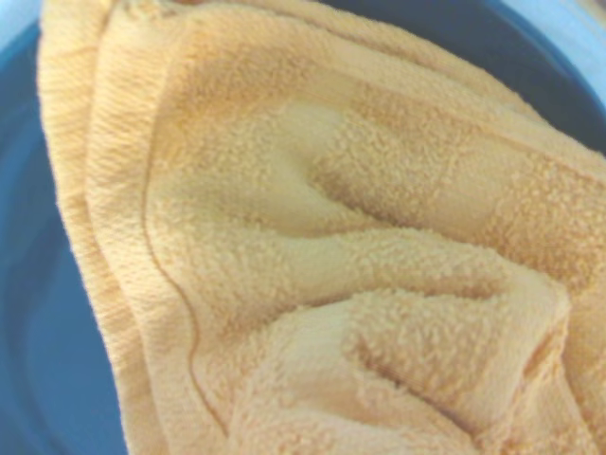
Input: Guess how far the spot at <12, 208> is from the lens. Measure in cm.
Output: 16.9 centimetres
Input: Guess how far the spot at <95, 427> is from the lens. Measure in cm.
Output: 18.3 centimetres
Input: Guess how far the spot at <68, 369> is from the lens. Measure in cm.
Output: 18.0 centimetres
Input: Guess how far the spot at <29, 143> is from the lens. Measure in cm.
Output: 16.5 centimetres
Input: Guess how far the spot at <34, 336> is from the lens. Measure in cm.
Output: 17.7 centimetres
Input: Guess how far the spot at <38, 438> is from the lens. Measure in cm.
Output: 18.2 centimetres
